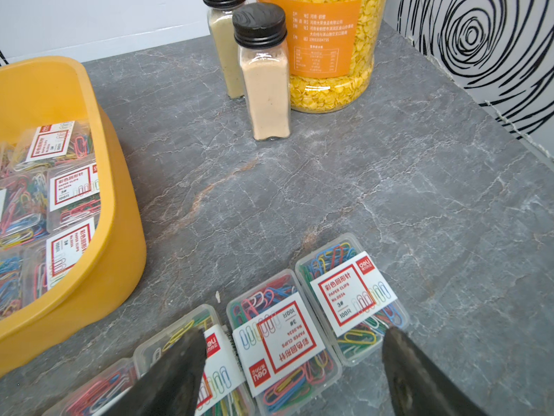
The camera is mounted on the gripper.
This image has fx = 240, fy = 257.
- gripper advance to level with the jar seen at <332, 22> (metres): 0.183
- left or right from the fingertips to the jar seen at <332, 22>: right
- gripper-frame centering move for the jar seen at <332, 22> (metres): right: 0.031 and up: 0.127
